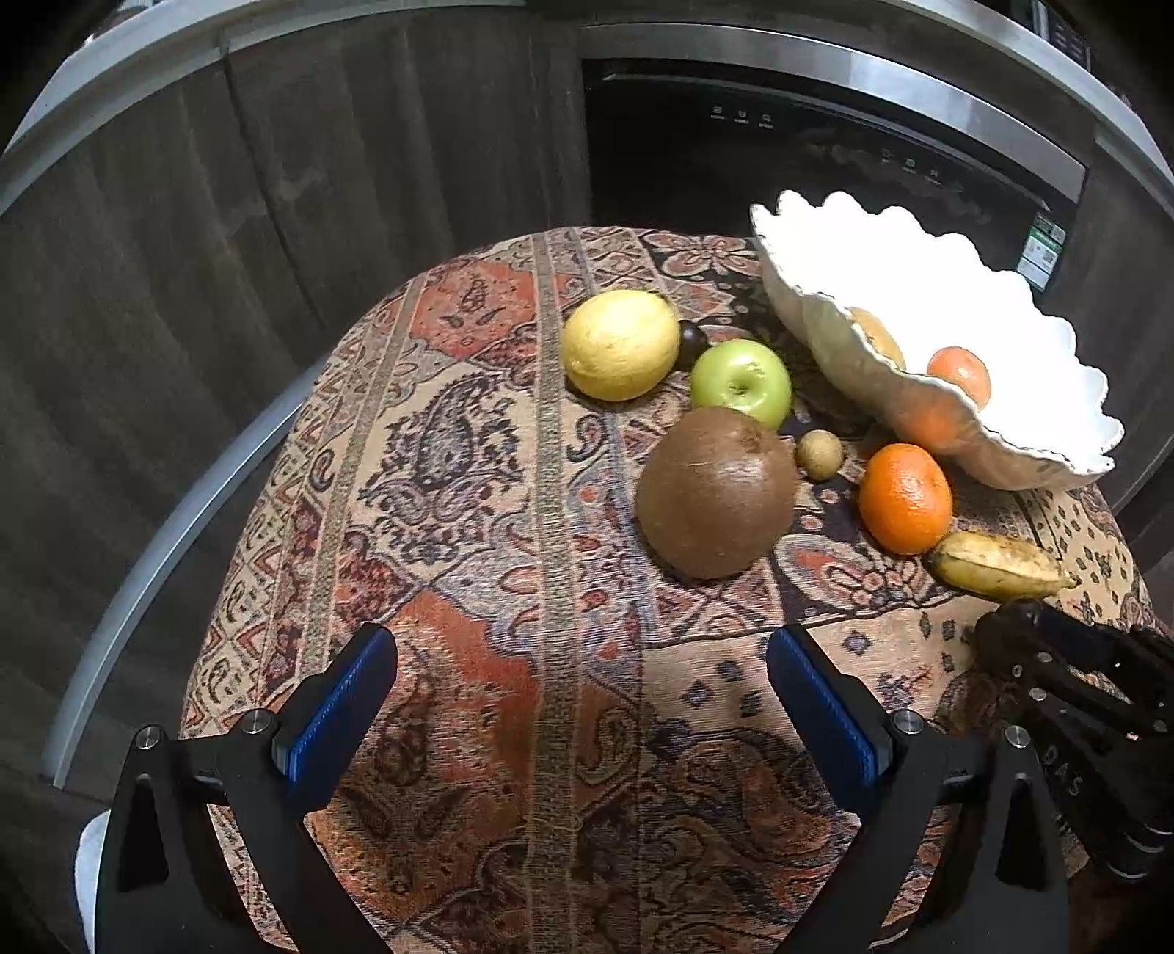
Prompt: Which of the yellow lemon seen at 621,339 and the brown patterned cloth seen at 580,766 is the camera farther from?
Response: The yellow lemon.

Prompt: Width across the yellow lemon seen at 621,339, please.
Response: About 5.5 centimetres.

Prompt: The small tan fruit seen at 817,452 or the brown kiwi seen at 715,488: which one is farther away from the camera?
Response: The small tan fruit.

